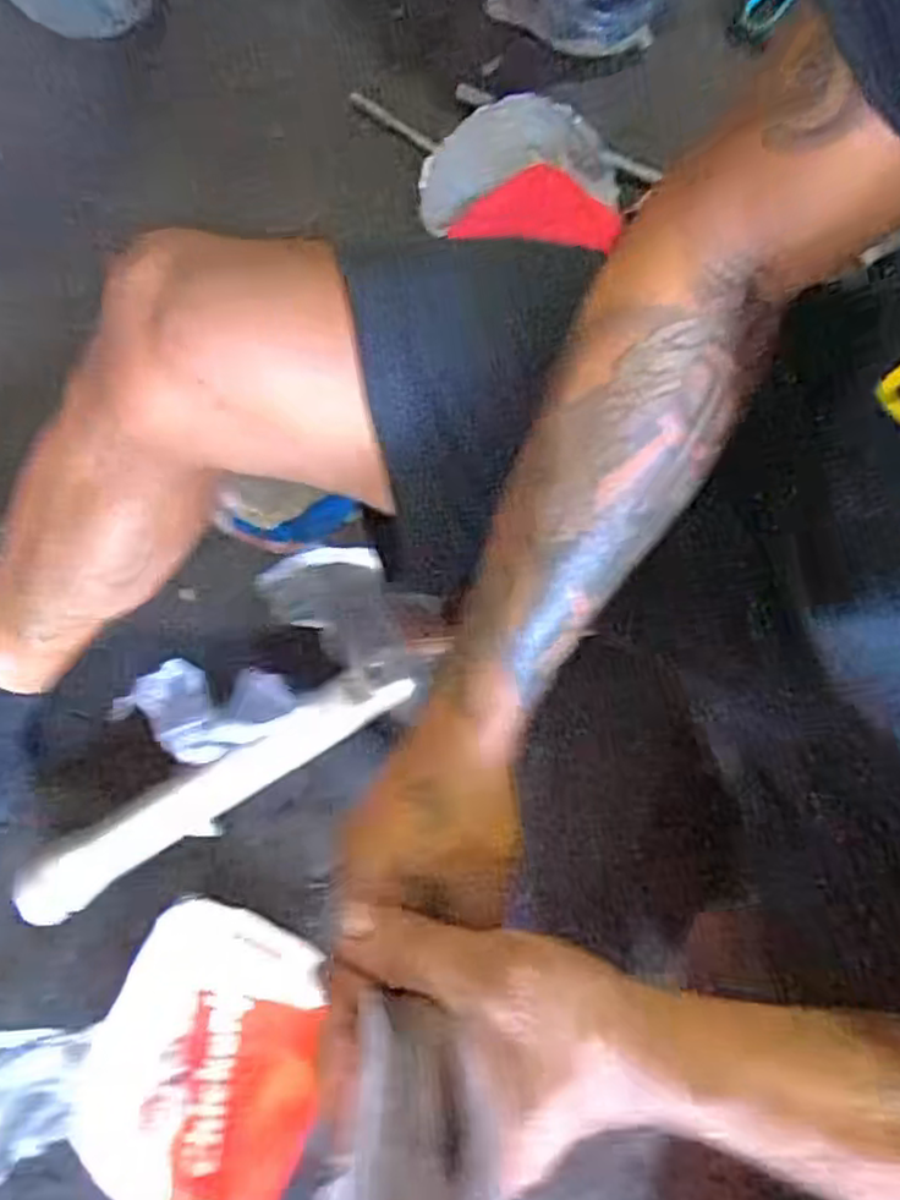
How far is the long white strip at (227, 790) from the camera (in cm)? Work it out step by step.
Edge pixels: (18, 912), (410, 675)
Real size ≈ 35.2 cm
Size in pixels = sqrt((410 - 18)^2 + (912 - 675)^2) = 458 px
Focal length ≈ 820 px
Distance = focal length * real size / size in pixels = 820 * 35.2 / 458 = 63.0 cm
